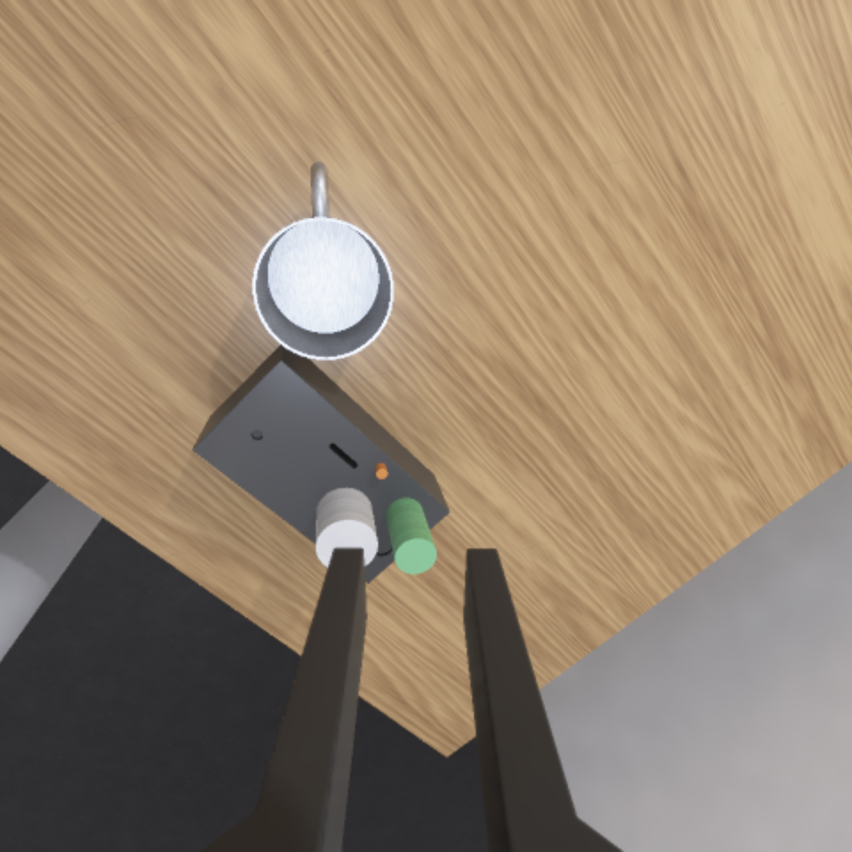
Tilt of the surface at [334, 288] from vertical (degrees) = 90
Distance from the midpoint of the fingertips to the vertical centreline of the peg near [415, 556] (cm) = 15.6
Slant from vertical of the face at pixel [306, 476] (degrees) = 90
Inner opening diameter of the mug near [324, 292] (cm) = 8.0
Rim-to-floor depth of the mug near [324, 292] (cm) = 6.7
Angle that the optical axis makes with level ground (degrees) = 65
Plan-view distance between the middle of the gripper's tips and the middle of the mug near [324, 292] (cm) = 1.8
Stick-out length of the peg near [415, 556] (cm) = 5.2
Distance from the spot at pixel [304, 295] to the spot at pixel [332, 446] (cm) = 11.0
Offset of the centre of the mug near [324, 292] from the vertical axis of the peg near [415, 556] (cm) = 17.1
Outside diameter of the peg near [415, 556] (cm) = 2.8
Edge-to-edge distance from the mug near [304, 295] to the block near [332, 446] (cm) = 1.1
